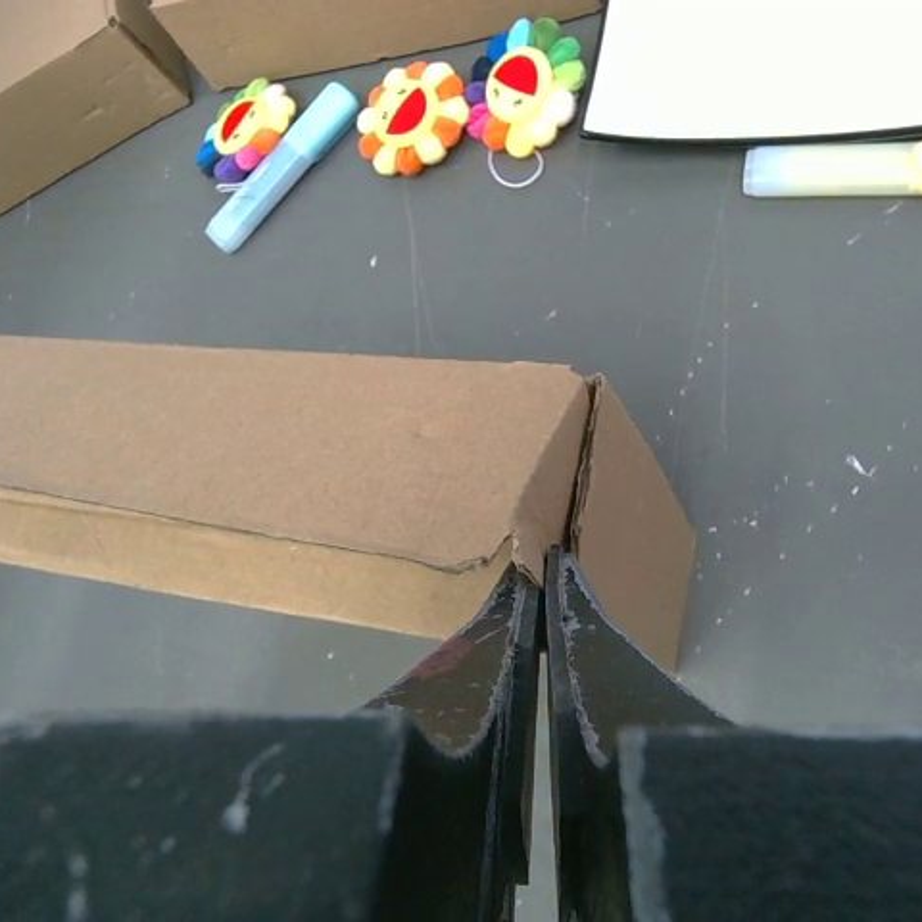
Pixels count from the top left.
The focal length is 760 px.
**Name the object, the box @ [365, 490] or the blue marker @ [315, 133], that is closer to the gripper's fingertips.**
box

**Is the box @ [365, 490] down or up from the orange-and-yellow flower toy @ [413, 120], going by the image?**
down

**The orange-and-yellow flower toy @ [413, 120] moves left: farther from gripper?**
yes

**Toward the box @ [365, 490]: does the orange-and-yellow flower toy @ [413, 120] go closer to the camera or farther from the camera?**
closer

